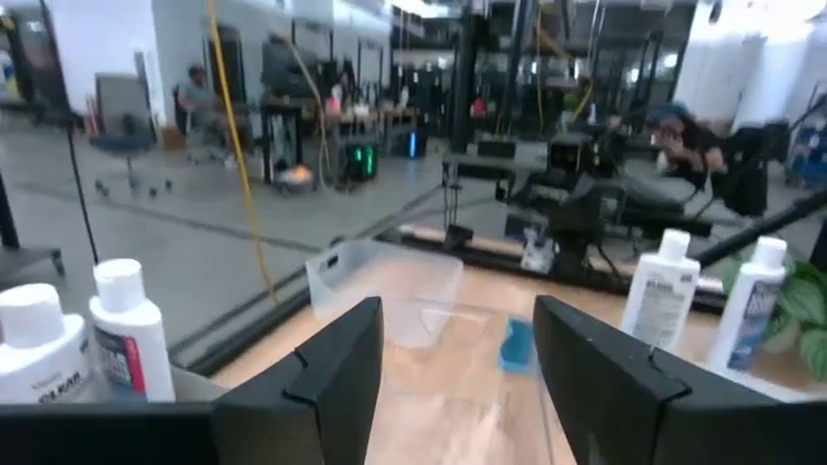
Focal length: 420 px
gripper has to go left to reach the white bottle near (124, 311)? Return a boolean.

True

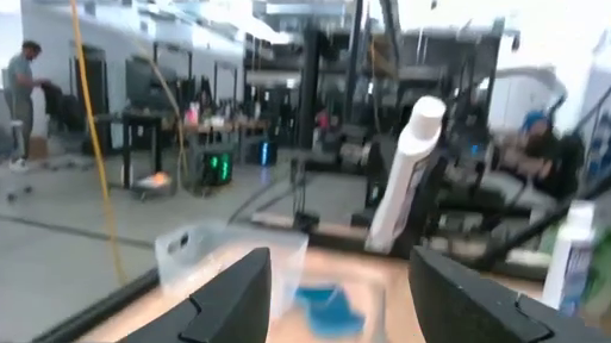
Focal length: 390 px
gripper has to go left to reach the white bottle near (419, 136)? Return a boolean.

False

